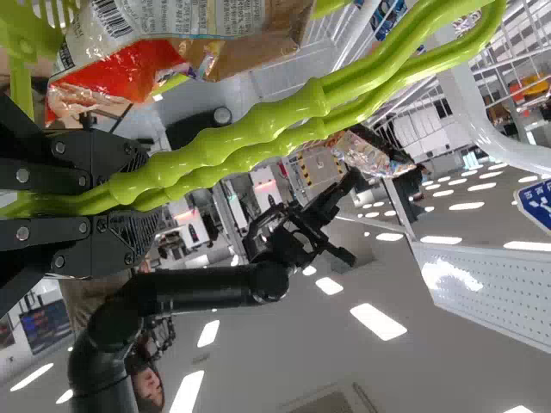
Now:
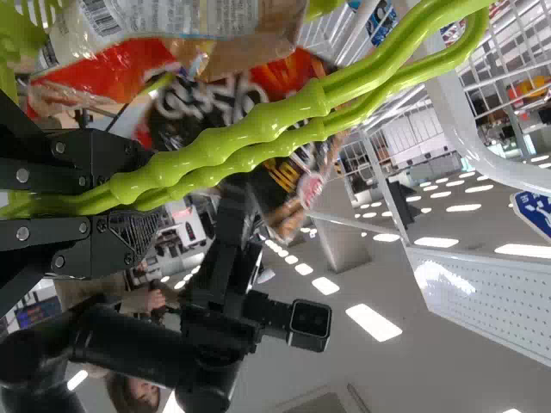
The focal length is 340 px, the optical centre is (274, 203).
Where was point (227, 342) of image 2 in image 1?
moved
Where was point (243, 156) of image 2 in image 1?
moved
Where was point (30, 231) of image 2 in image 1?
on the gripper
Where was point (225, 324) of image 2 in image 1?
moved
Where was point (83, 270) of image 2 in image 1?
on the gripper
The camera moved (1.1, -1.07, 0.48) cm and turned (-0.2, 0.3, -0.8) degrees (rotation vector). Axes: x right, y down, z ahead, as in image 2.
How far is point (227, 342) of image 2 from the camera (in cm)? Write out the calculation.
Same point in image 1: it moved, so can't triangulate
Estimated depth: about 30.8 cm
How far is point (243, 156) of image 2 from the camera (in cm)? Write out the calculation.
Same point in image 1: it moved, so can't triangulate
Estimated depth: about 15.4 cm
